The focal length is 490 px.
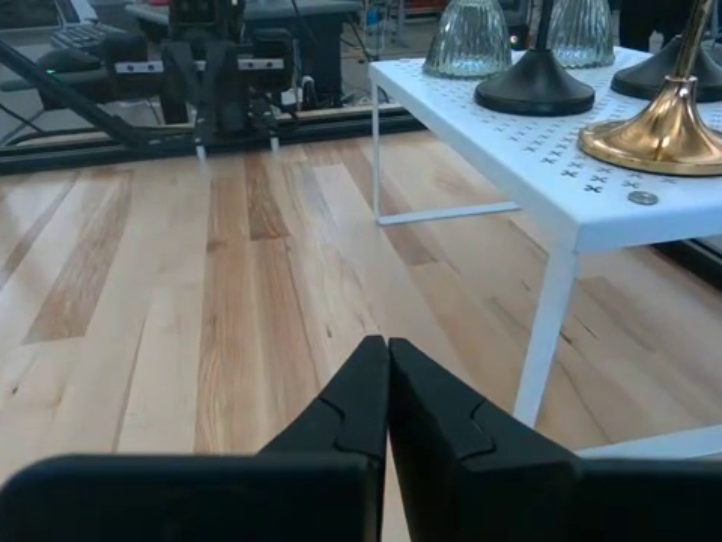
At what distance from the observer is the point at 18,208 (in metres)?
0.561

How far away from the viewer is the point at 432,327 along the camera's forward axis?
36.4 cm

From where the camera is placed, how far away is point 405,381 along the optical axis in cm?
8.2

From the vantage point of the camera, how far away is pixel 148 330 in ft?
1.202

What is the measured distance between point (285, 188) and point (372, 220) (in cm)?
13.8

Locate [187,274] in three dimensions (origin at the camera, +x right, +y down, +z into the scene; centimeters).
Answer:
(-15.5, 0.3, 43.2)

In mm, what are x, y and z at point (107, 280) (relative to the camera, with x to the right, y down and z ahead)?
(-225, 9, 424)

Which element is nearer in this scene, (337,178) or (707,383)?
(707,383)

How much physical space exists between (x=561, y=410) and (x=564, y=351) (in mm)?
54

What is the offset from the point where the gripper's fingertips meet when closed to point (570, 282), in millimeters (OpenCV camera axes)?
(69, -15, 70)

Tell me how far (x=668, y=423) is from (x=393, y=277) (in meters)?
0.217

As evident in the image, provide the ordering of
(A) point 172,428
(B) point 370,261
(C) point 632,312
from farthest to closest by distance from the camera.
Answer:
(B) point 370,261
(C) point 632,312
(A) point 172,428

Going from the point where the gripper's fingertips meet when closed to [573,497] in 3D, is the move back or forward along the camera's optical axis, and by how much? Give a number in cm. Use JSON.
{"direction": "back", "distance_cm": 7.3}

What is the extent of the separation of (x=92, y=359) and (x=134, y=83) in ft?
1.068

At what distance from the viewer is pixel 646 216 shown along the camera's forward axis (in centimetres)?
17.0

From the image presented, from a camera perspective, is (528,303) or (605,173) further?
(528,303)

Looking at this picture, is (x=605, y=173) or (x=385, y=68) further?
(x=385, y=68)

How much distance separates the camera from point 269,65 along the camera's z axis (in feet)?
1.774

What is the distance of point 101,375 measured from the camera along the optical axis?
326 mm

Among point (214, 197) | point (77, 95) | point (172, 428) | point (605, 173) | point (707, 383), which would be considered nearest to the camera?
point (605, 173)

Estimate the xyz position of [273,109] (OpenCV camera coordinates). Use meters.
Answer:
(-0.137, -0.251, 0.755)

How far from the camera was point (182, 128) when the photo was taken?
731 mm

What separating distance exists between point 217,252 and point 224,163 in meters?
0.246

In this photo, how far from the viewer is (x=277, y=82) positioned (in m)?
0.556

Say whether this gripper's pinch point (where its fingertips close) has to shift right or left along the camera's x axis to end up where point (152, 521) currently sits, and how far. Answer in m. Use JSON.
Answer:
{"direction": "left", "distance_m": 0.021}

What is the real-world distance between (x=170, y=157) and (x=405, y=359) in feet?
2.273

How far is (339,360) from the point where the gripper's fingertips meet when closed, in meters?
0.233
